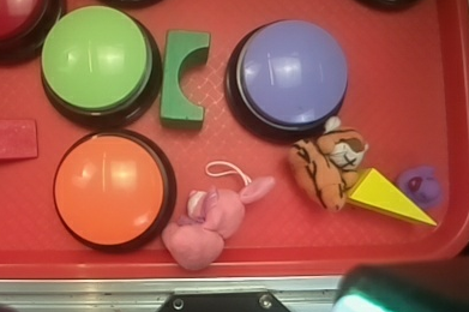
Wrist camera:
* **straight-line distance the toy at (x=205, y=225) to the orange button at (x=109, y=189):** 6.6 cm
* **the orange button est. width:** 7.9 cm
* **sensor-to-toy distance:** 24.9 cm
